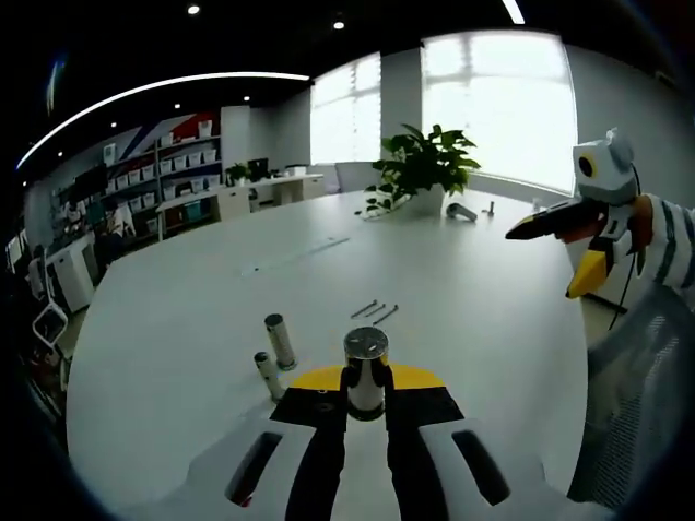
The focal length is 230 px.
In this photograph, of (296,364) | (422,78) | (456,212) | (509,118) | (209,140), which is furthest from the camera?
(209,140)

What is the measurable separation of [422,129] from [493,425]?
9.259ft

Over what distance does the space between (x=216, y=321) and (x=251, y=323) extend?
0.204 ft

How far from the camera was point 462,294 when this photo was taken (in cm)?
34.5

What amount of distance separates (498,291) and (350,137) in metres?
3.586

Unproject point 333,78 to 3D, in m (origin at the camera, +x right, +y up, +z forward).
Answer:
(-0.296, 3.200, 3.114)

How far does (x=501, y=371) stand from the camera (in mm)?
196

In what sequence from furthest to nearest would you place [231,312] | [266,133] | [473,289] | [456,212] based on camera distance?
1. [266,133]
2. [456,212]
3. [473,289]
4. [231,312]

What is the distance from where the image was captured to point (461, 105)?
72.90 inches

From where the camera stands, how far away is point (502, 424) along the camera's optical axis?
0.138 m

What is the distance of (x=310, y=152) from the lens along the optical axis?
4135 millimetres

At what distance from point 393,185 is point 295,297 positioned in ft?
2.005

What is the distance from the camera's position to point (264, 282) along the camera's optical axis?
15.96 inches

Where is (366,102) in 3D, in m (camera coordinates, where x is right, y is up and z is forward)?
(0.246, 2.351, 2.829)

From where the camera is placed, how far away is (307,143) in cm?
411.8

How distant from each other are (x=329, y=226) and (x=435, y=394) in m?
0.662

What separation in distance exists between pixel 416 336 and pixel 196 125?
19.009 feet

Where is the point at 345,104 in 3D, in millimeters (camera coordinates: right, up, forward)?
(-65, 2543, 3136)

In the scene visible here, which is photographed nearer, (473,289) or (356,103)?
(473,289)

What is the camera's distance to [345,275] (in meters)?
0.419

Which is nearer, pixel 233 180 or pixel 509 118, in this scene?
pixel 509 118

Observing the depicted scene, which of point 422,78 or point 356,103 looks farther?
point 356,103

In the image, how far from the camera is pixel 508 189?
5.843 ft
